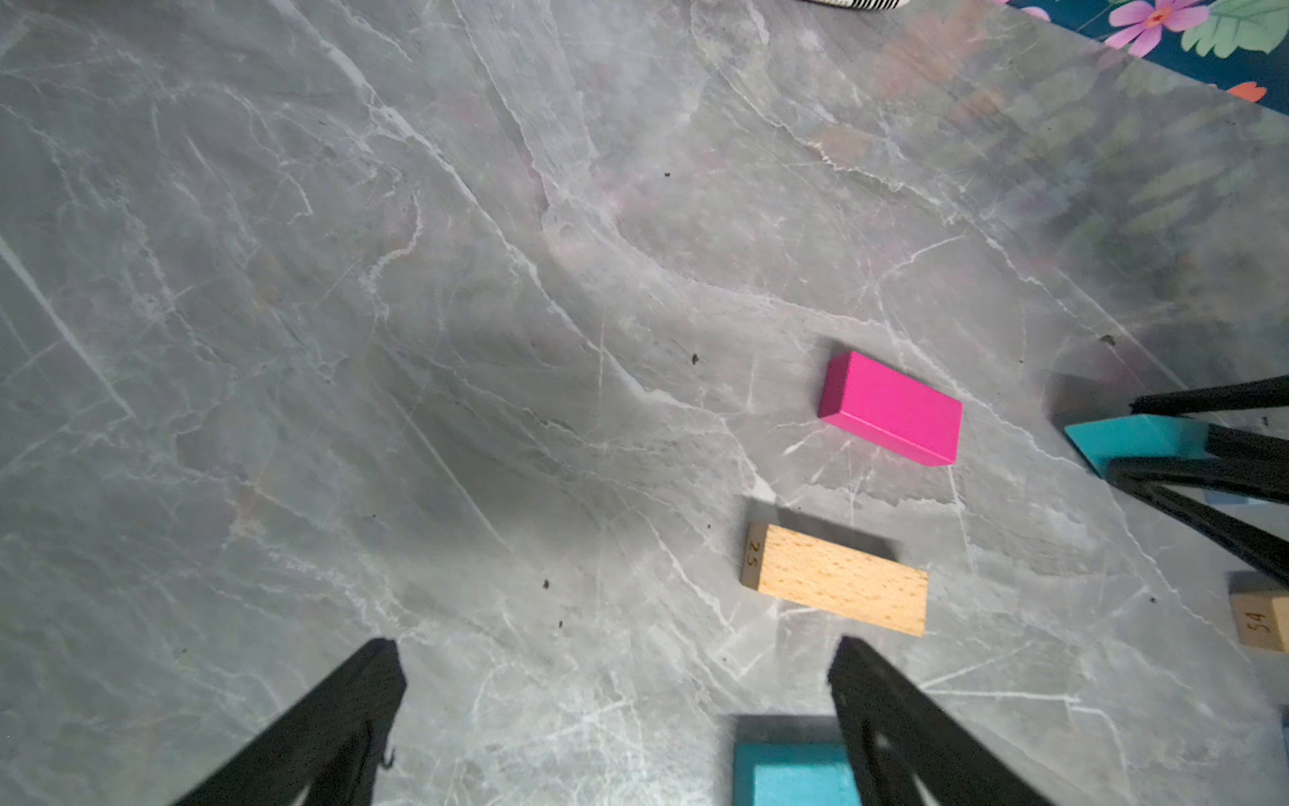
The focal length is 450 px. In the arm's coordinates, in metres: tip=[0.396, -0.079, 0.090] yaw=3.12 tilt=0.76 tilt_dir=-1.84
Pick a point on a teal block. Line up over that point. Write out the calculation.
Teal block: pixel (781, 774)
Going straight down, the gripper lands at: (581, 605)
Gap right in the picture ≈ 0.073 m
Gap up in the picture ≈ -0.054 m
Picture right, in the arm's axes = (cos(yaw), sin(yaw)) = (cos(3.12), sin(3.12)) = (-1.000, 0.022)
Picture up, in the arm's axes = (-sin(yaw), cos(yaw)) = (-0.022, -1.000)
Move = gap right · picture right + gap up · picture up = 0.073 · (-1.000, 0.022) + (-0.054) · (-0.022, -1.000) = (-0.072, 0.056) m
New position = tip + move = (0.396, -0.079) + (-0.072, 0.056) = (0.324, -0.023) m
Distance to move = √((-0.072)² + 0.056²) = 0.091 m
Already lined up (within 0.02 m)? 0.091 ≥ 0.02, so no
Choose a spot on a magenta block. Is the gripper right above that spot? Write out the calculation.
Magenta block: pixel (875, 404)
Going straight down, the gripper lands at: (581, 605)
Gap right in the picture ≈ 0.123 m
Gap up in the picture ≈ 0.075 m
Picture right, in the arm's axes = (cos(yaw), sin(yaw)) = (cos(3.12), sin(3.12)) = (-1.000, 0.022)
Picture up, in the arm's axes = (-sin(yaw), cos(yaw)) = (-0.022, -1.000)
Move = gap right · picture right + gap up · picture up = 0.123 · (-1.000, 0.022) + 0.075 · (-0.022, -1.000) = (-0.125, -0.072) m
New position = tip + move = (0.396, -0.079) + (-0.125, -0.072) = (0.271, -0.151) m
Distance to move = √((-0.125)² + (-0.072)²) = 0.144 m
Lined up (within 0.02 m)? 0.144 ≥ 0.02, so no
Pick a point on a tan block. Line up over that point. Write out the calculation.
Tan block: pixel (803, 569)
Going straight down, the gripper lands at: (581, 605)
Gap right in the picture ≈ 0.085 m
Gap up in the picture ≈ 0.012 m
Picture right, in the arm's axes = (cos(yaw), sin(yaw)) = (cos(3.12), sin(3.12)) = (-1.000, 0.022)
Picture up, in the arm's axes = (-sin(yaw), cos(yaw)) = (-0.022, -1.000)
Move = gap right · picture right + gap up · picture up = 0.085 · (-1.000, 0.022) + 0.012 · (-0.022, -1.000) = (-0.085, -0.010) m
New position = tip + move = (0.396, -0.079) + (-0.085, -0.010) = (0.311, -0.089) m
Distance to move = √((-0.085)² + (-0.010)²) = 0.086 m
Already lined up (within 0.02 m)? 0.086 ≥ 0.02, so no
